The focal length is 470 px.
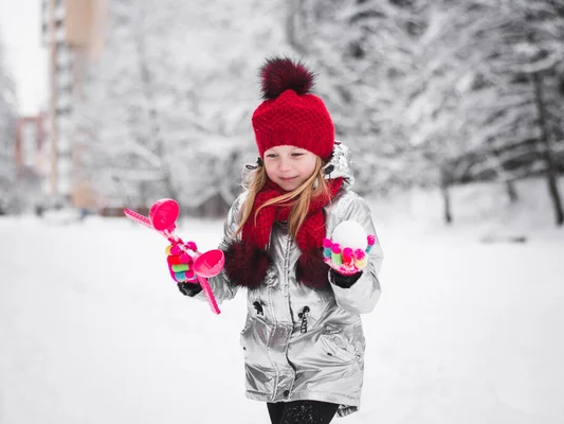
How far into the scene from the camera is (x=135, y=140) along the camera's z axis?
1992 centimetres

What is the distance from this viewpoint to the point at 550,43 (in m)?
12.6

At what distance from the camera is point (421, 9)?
17043mm

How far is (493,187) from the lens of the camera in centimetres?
1745

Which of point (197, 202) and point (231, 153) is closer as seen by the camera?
point (231, 153)

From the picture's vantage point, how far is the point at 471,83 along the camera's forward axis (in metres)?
14.0

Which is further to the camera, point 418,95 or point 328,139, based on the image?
point 418,95

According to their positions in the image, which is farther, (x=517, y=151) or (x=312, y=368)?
(x=517, y=151)

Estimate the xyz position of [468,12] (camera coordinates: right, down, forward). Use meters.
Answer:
(5.67, -6.08, 14.27)

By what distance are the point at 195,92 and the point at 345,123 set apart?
23.8ft

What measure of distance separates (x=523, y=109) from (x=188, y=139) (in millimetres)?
11288

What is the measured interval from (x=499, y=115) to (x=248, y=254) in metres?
15.4

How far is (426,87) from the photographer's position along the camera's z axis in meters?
14.7

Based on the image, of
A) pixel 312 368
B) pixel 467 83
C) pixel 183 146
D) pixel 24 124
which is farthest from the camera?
pixel 24 124

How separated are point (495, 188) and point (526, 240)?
6.18 metres

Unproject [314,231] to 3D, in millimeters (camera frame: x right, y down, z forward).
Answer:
(130, 77, 1856)

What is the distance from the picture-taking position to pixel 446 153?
584 inches

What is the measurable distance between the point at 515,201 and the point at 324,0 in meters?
9.19

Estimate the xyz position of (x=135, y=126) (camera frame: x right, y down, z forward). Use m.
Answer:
(-6.06, -3.54, 19.59)

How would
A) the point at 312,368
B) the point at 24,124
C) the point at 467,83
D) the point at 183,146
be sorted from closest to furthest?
the point at 312,368 < the point at 467,83 < the point at 183,146 < the point at 24,124

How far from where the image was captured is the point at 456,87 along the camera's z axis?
13.8 m

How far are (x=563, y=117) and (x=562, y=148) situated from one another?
920 mm

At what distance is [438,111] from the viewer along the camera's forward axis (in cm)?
1465
